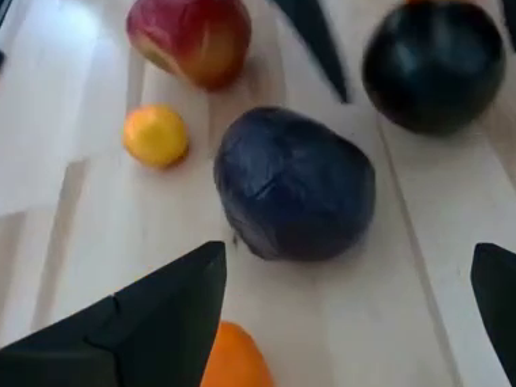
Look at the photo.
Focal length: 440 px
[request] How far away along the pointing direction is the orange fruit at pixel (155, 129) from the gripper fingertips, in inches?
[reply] 4.5in
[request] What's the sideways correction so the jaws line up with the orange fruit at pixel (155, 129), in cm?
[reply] Left by 8.6cm
